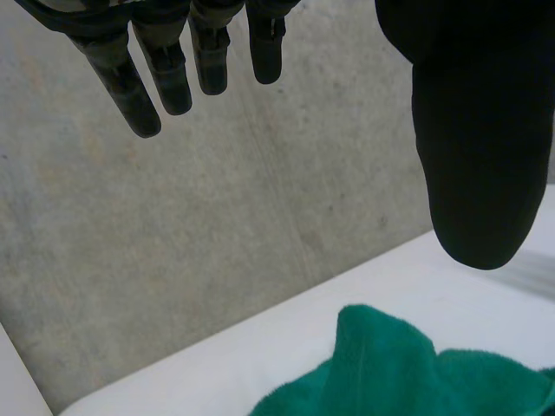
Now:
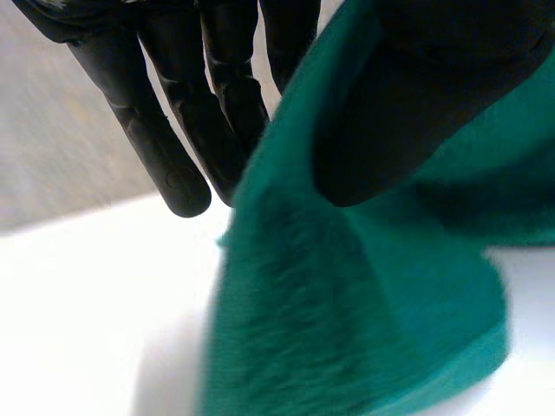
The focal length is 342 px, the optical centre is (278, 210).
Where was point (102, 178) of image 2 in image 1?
[170, 331]
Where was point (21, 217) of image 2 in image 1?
[110, 373]
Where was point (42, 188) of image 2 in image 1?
[125, 347]
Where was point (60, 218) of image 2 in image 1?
[139, 369]
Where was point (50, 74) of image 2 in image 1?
[130, 262]
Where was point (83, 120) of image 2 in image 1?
[154, 289]
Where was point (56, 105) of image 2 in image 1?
[134, 282]
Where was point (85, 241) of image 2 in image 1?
[169, 396]
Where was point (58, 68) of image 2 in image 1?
[135, 257]
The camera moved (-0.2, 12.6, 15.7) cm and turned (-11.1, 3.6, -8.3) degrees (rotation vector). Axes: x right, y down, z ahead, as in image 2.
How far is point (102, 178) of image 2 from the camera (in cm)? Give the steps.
Match in image 1: (170, 331)
Lens distortion: small
Without the rotation = (170, 331) rotated by (11.1, -3.6, 8.3) degrees = (140, 245)
Disparity in y = 245 − 178 = 67 px
Pixels from centre = 245 − 210 = 35 px
Depth = (focal length × move down − pixels from centre × move ahead) ÷ disparity = (342 × 12.6 − 35 × 15.7) ÷ 67 = (4309.2 − 549.5) ÷ 67 = 3759.7 ÷ 67 = 56.1 cm
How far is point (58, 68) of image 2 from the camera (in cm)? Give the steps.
Match in image 1: (135, 257)
Lens distortion: small
Without the rotation = (135, 257) rotated by (11.1, -3.6, 8.3) degrees = (109, 168)
Disparity in y = 168 − 68 = 100 px
Pixels from centre = 168 − 210 = -42 px
Depth = (focal length × move down − pixels from centre × move ahead) ÷ disparity = (342 × 12.6 − (-42) × 15.7) ÷ 100 = (4309.2 − (-659.4)) ÷ 100 = 4968.6 ÷ 100 = 49.7 cm
